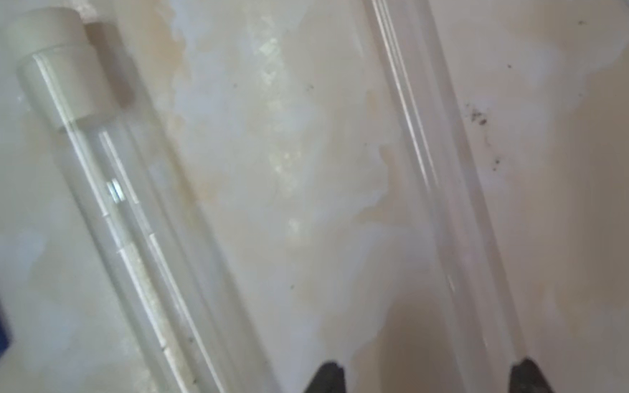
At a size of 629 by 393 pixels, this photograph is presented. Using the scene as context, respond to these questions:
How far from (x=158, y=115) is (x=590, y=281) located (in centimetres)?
11.5

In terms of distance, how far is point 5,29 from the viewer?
0.113 m

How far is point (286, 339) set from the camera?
0.127 m

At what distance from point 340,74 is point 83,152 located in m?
0.061

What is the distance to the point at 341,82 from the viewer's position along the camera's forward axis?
118 millimetres

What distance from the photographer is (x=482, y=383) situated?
12.5 cm

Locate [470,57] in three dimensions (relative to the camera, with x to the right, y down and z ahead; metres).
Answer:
(0.040, -0.033, 0.114)

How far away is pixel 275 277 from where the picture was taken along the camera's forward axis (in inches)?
4.95

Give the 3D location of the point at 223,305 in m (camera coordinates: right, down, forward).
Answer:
(-0.020, 0.023, 0.128)

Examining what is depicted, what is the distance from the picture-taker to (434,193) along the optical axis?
0.392 ft

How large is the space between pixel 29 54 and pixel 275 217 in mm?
60

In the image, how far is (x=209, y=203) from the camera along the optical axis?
0.409 ft

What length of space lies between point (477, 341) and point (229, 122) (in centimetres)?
8.0

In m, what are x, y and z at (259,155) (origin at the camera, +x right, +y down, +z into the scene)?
(-0.012, -0.010, 0.122)

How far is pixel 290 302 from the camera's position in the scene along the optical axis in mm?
126

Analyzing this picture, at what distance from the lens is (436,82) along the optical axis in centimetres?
11.6

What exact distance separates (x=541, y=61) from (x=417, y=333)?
7.2 centimetres

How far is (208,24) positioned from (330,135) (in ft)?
0.125
